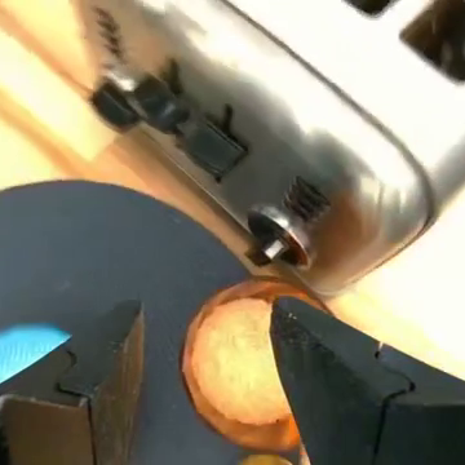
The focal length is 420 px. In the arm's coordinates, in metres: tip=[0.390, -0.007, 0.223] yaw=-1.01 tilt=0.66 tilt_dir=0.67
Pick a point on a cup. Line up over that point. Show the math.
Cup: pixel (239, 362)
Going straight down, the gripper lands at: (211, 338)
Offset right in the picture ≈ 0.018 m
Offset up in the picture ≈ -0.013 m
Picture right, in the arm's axes = (cos(yaw), sin(yaw)) = (cos(-1.01), sin(-1.01)) = (0.532, -0.847)
Picture up, in the arm's axes = (-sin(yaw), cos(yaw)) = (0.847, 0.532)
Move = offset right × picture right + offset up × picture up = 0.018 × (0.532, -0.847) + (-0.013) × (0.847, 0.532) = (-0.001, -0.022) m
Goal = tip + move = (0.390, -0.007) + (-0.001, -0.022) = (0.389, -0.029) m
Length of the move = √((-0.001)² + (-0.022)²) = 0.022 m
Already lined up (within 0.02 m)? 0.022 ≥ 0.02, so no
